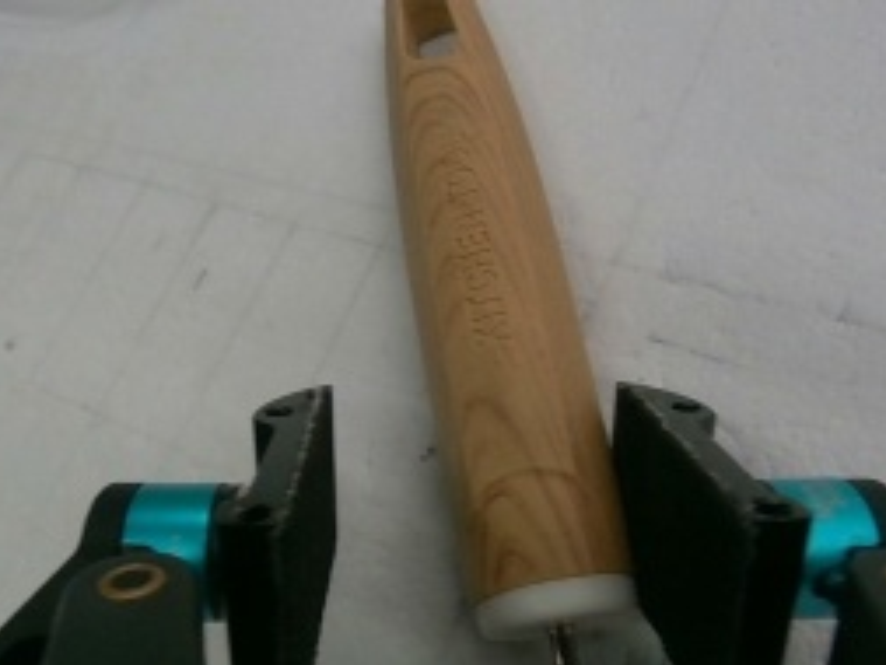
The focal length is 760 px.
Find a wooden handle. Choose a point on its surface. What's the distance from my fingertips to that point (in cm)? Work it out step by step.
Where the fingertips would meet: pixel (456, 463), depth ≈ 11.2 cm
Wooden handle: pixel (513, 383), depth ≈ 9.9 cm
Ahead = object depth − fingertip depth = 9.9 − 11.2 = -1.3 cm
Right of the fingertips ≈ 0.6 cm
Down from the fingertips ≈ -1.1 cm
Straight-line distance = √(ahead² + right² + down²) = √((-1.3)² + 0.6² + (-1.1)²) = 1.8 cm
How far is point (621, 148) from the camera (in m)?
0.128
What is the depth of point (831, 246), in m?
0.112
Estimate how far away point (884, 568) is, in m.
0.065
